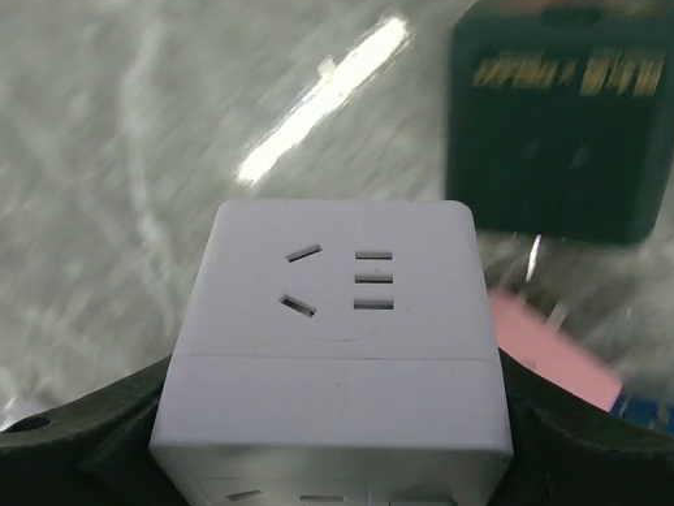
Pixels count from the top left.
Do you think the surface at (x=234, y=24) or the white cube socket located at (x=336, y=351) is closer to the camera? white cube socket located at (x=336, y=351)
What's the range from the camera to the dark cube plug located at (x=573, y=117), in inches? 4.7
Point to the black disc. Not found
